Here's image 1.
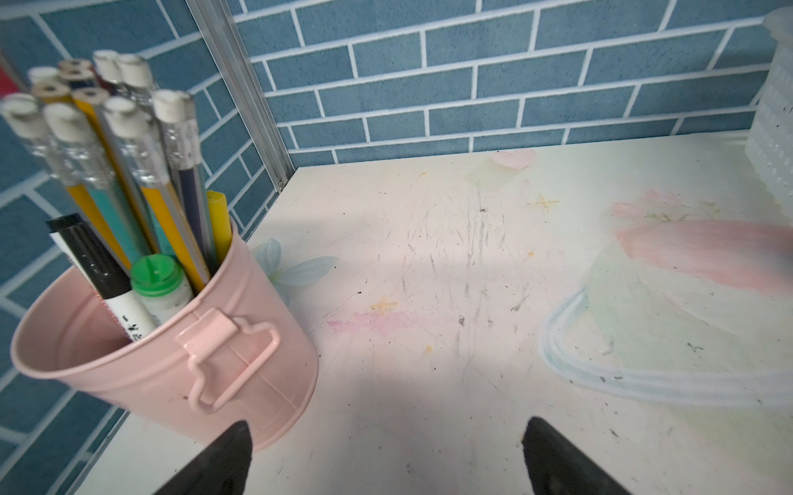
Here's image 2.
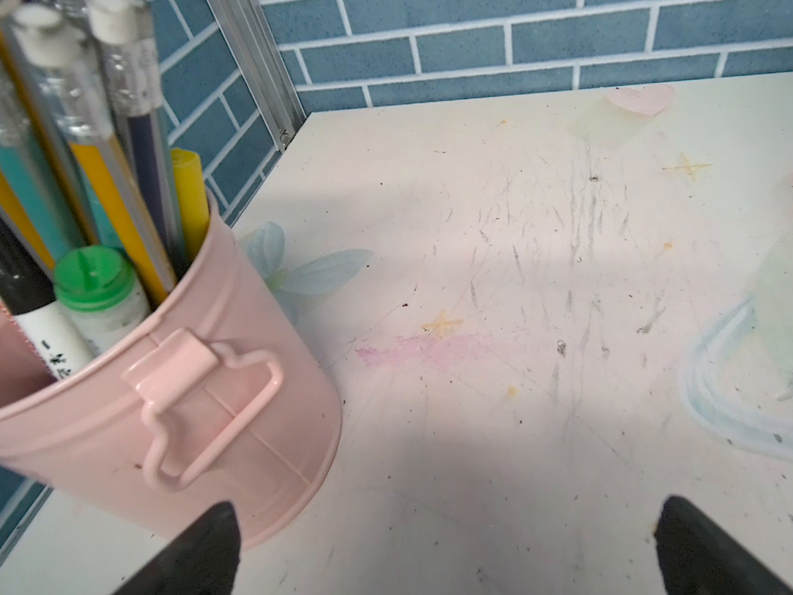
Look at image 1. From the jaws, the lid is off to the left as seen in the photo.
